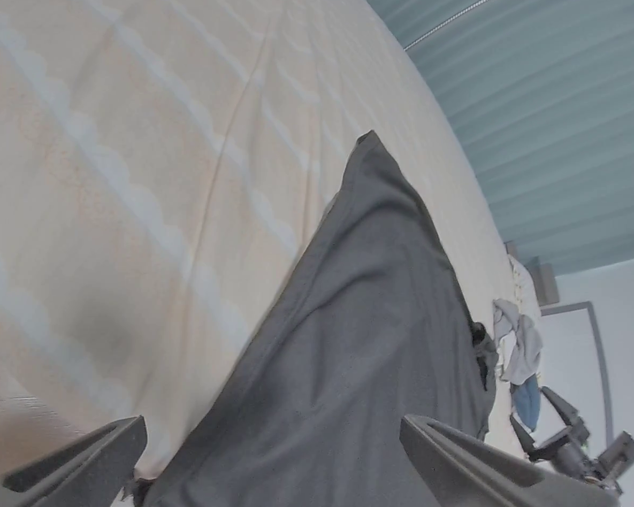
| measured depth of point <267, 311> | 6.7 inches. |
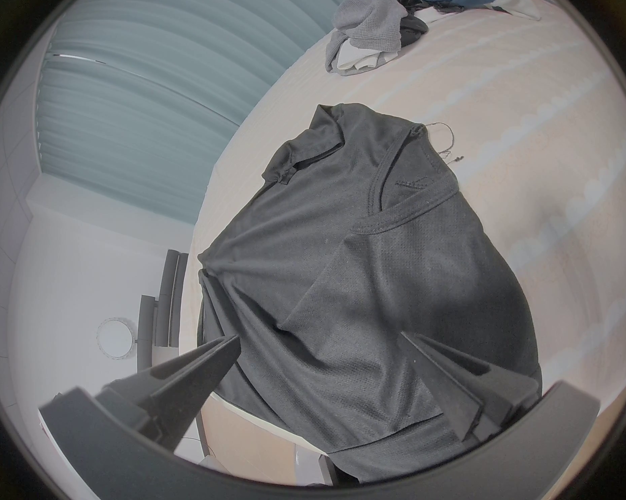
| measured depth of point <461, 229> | 3.7 inches. |
